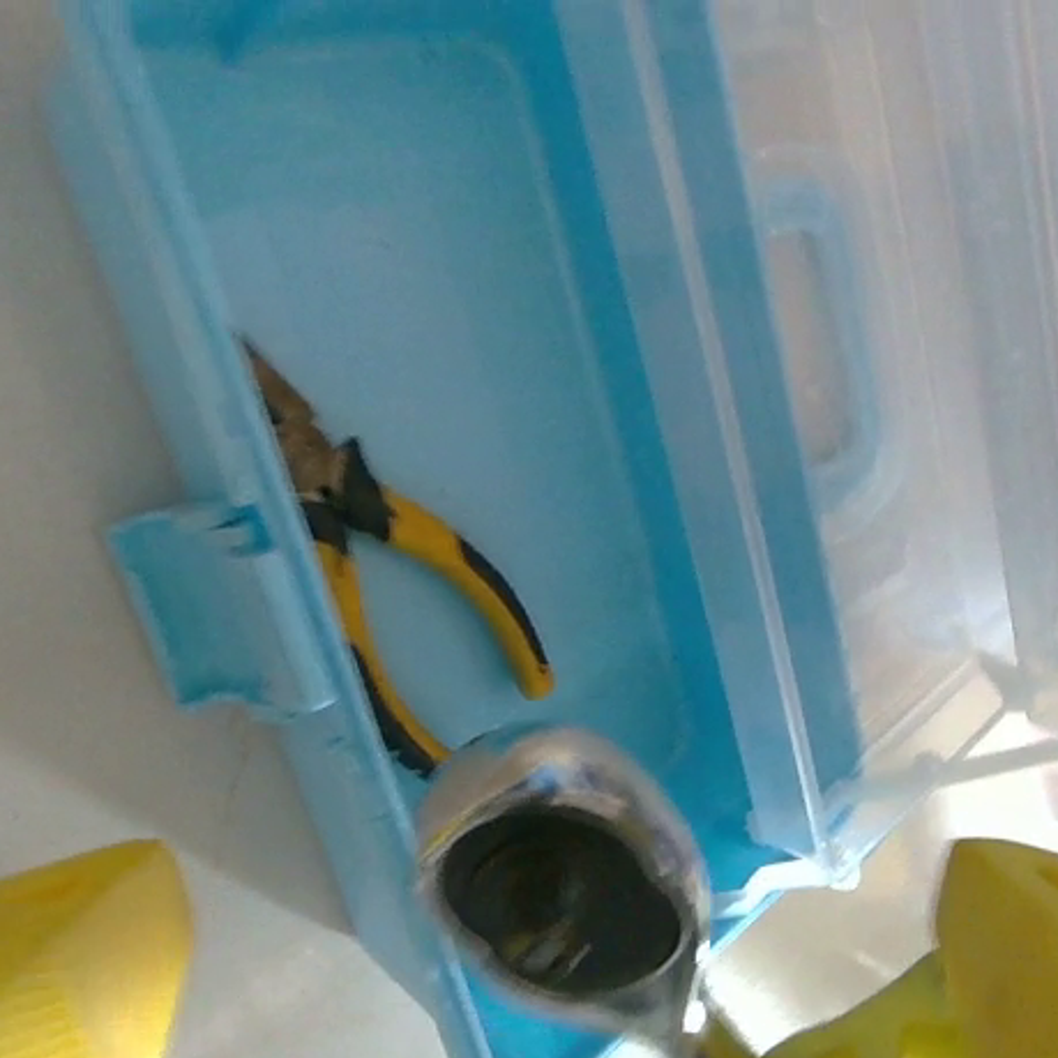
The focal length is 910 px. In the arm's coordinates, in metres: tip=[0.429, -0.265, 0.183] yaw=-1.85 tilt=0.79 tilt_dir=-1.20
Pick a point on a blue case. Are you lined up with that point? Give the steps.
Blue case: pixel (432, 277)
Going straight down, the gripper lands at: (504, 863)
Error right in the image ≈ 0.077 m, ignoring height (the point only appears left of the landing spot because of the viewpoint)
Error up in the image ≈ 0.113 m
Image right, in the arm's axes = (cos(yaw), sin(yaw)) = (cos(-1.85), sin(-1.85)) = (-0.276, -0.961)
Image up, in the arm's axes = (-sin(yaw), cos(yaw)) = (0.961, -0.276)
Move = error right · image right + error up · image up = 0.077 · (-0.276, -0.961) + 0.113 · (0.961, -0.276) = (0.087, -0.105) m
New position = tip + move = (0.429, -0.265) + (0.087, -0.105) = (0.516, -0.370) m
Distance to move = √(0.087² + (-0.105)²) = 0.136 m
Lined up (within 0.02 m)? 0.136 ≥ 0.02, so no
